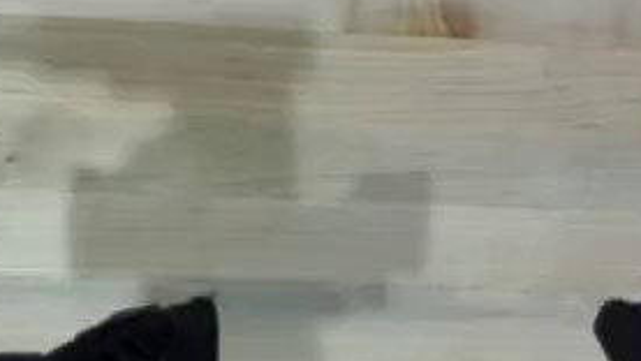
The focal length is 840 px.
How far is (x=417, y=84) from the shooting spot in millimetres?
480

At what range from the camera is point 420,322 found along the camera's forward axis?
49.3 centimetres

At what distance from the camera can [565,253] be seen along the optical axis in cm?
50.7

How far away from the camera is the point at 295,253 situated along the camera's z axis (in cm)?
47.4

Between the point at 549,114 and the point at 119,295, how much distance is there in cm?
26.1

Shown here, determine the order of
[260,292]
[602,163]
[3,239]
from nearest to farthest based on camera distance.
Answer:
[3,239], [260,292], [602,163]

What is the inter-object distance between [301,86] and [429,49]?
7.3cm

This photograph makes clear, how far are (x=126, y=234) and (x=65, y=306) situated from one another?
0.052 m

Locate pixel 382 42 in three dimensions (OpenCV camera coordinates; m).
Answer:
(0.032, -0.074, 0.474)

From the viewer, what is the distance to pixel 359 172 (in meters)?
0.478

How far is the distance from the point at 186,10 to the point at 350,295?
0.595 feet

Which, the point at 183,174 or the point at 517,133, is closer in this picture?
the point at 183,174

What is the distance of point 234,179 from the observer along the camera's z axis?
0.464m

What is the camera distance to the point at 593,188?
0.506 metres

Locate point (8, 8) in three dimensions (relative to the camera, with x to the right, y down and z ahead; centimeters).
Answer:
(-16.2, -9.0, 43.2)

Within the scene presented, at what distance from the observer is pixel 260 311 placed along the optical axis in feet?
1.551

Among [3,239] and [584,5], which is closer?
[3,239]

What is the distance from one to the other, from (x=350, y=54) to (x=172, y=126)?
104 millimetres

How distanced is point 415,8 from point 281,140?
3.98 inches

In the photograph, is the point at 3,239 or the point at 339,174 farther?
the point at 339,174

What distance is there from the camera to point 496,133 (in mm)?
492

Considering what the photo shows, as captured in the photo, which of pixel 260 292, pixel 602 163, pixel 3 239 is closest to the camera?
pixel 3 239

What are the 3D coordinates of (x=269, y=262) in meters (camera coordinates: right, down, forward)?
(-0.029, 0.046, 0.471)
